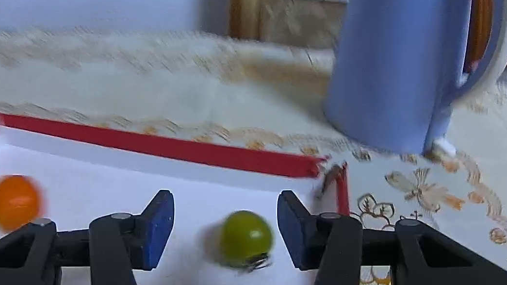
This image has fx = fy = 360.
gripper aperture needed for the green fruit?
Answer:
35 mm
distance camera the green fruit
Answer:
204 mm
